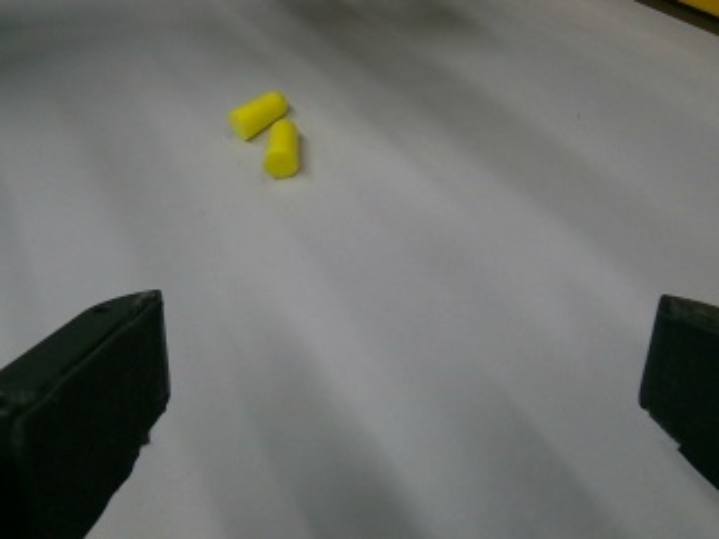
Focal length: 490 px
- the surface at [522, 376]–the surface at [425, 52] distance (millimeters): 156
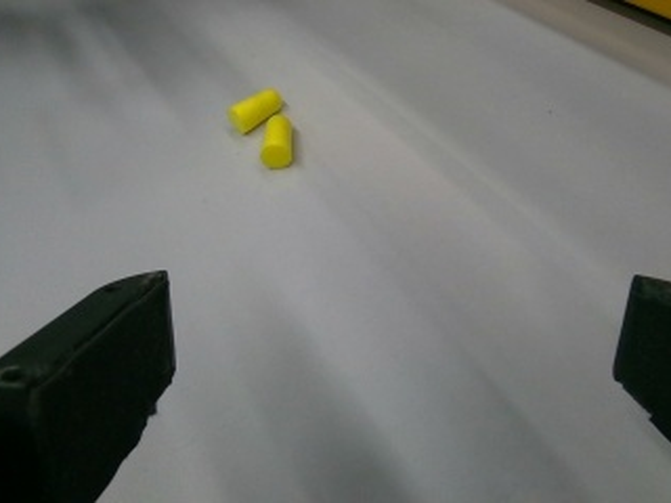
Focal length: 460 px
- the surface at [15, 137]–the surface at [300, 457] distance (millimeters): 214
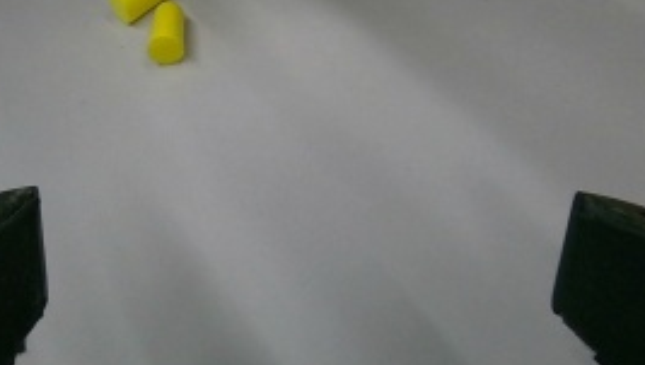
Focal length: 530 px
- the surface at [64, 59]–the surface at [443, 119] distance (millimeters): 135
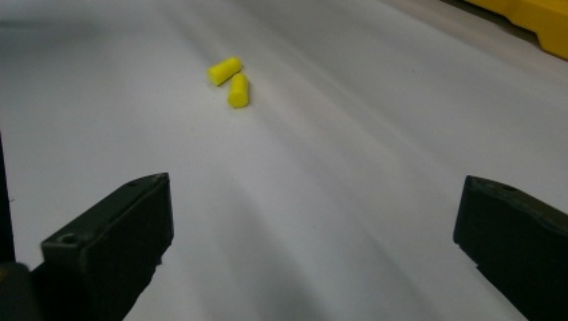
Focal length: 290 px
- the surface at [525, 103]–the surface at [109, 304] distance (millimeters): 207
